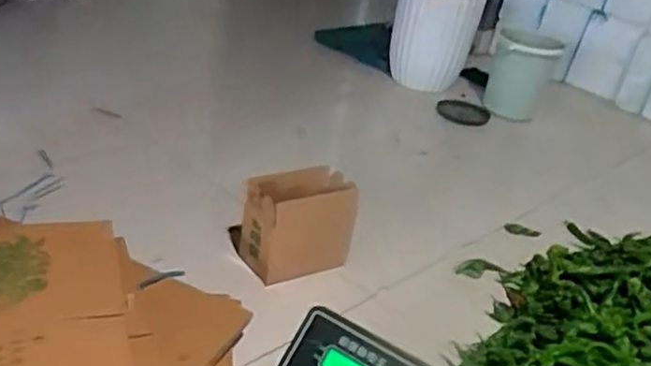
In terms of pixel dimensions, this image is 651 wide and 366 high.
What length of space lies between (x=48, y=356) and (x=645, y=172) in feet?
6.217

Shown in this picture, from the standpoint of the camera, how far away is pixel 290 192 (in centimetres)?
134.9

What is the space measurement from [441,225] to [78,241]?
109.3 cm

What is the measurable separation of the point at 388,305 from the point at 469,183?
791 mm

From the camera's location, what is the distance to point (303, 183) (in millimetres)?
1366

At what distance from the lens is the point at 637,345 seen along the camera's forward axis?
1134 millimetres

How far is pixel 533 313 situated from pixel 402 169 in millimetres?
804

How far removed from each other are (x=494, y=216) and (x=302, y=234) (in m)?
0.809

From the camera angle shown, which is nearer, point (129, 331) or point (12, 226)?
point (129, 331)

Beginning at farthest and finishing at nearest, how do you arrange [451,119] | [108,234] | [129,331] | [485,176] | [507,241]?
[451,119] → [485,176] → [507,241] → [108,234] → [129,331]

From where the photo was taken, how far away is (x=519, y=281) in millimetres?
1456

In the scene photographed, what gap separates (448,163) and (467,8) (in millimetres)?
627

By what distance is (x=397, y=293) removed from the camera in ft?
4.431

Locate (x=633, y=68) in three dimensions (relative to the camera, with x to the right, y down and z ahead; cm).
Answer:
(114.1, -42.0, 257.5)

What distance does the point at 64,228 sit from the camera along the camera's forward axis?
3.418 feet

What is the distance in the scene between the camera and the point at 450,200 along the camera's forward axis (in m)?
1.946

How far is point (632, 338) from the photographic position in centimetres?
114.2

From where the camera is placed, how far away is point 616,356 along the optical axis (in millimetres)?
1049

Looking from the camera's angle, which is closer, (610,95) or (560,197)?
(560,197)

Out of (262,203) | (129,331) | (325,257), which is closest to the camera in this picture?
(129,331)

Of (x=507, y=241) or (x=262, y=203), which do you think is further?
(x=507, y=241)

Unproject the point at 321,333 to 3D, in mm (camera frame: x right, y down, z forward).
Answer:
(-5, 153, 679)

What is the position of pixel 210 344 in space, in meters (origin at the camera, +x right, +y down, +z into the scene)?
(-0.182, 0.256, 1.053)
